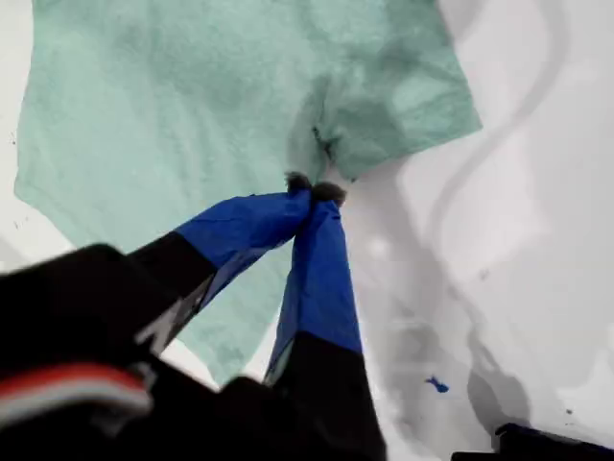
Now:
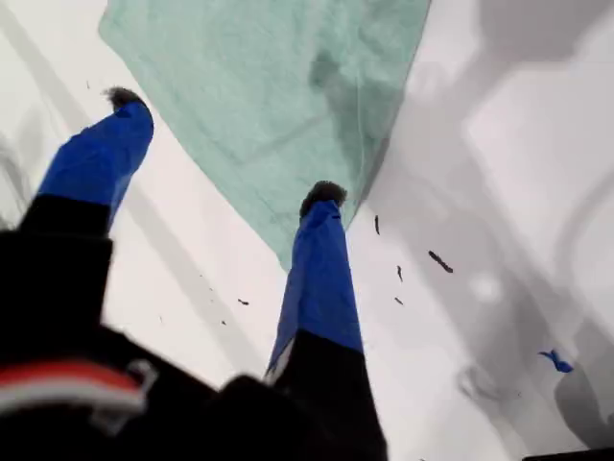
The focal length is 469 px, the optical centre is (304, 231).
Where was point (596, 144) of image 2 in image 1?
[394, 192]
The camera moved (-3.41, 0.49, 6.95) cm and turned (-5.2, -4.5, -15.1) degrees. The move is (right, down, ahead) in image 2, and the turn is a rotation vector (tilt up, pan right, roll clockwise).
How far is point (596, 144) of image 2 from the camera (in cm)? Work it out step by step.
In image 1: (394, 192)
Lens distortion: small
Without the rotation = (394, 192) rotated by (5.2, 4.5, 15.1) degrees = (447, 179)
Shift in x = 447 − 596 = -149 px
Pixels from centre = 447 − 304 = 143 px
Depth = (focal length × move right − pixels from centre × move ahead) / shift = (469 × (-3.41) − 143 × 6.95) / (-149) = (-1599.29 − 993.85) / (-149) = -2593.14 / (-149) = 17.4 cm
